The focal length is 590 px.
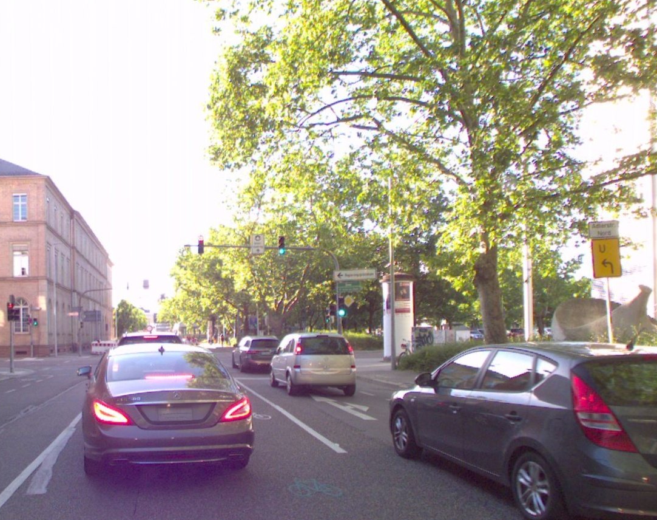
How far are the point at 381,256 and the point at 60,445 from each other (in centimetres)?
5195

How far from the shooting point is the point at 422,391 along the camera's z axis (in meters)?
7.29

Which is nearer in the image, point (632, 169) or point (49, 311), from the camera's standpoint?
point (632, 169)

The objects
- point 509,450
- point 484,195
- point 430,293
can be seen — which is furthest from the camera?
point 430,293

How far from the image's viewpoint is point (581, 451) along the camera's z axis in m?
4.82

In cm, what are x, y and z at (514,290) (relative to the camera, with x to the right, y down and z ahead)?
(1534, 299, 5963)

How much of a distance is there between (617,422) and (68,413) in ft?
30.5

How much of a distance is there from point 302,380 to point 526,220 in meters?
10.2

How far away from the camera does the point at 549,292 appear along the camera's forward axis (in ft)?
188

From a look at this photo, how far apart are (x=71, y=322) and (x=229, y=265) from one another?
15.9 m

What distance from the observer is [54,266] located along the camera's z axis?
41.1 m

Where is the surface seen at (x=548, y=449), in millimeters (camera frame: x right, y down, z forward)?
(1567, 1439, 4988)

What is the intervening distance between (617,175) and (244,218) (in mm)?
34492

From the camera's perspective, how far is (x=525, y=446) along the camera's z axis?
5.29m

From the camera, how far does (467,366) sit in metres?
6.65

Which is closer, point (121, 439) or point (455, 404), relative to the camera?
point (121, 439)

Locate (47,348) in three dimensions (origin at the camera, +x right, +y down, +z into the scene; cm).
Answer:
(-2080, 630, 3973)

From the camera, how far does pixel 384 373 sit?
22.0m

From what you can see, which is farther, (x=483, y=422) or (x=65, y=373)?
(x=65, y=373)

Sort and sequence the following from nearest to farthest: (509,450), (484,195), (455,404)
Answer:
(509,450)
(455,404)
(484,195)

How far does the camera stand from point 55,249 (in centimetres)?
4476

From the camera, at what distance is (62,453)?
686 cm

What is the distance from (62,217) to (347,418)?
4551cm
